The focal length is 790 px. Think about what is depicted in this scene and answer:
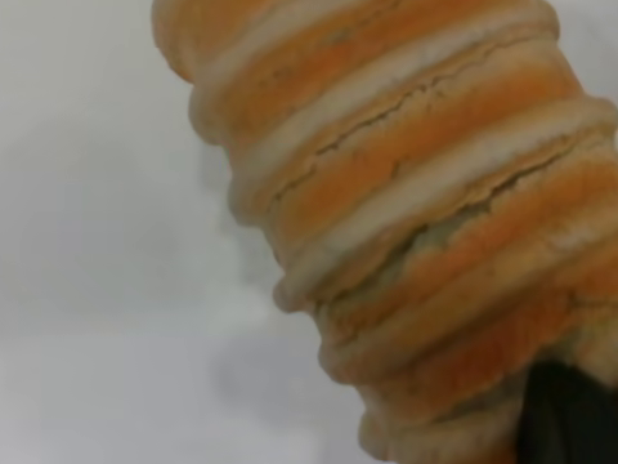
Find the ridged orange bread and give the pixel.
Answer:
(417,182)

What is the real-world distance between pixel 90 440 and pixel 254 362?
0.061 metres

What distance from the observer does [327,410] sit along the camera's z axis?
26.2 centimetres

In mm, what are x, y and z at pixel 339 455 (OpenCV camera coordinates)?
(10, 74, 259)

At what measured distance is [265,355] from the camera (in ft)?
0.874

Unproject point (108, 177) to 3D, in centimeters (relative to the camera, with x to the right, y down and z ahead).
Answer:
(-7.1, -2.0, 28.1)

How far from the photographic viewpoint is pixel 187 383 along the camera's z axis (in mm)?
267

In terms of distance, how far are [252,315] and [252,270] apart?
0.051 feet

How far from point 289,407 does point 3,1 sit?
0.183 m

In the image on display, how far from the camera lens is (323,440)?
0.260 m

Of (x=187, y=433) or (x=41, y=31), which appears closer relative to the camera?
(x=187, y=433)

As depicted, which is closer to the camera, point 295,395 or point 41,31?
point 295,395

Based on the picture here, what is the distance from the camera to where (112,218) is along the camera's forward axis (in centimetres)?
27.9

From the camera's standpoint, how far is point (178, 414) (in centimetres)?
26.5

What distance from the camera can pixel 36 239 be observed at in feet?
0.916

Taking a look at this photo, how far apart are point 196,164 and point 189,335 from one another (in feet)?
0.199

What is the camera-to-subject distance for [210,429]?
26.3 cm

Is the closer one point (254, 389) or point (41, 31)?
point (254, 389)
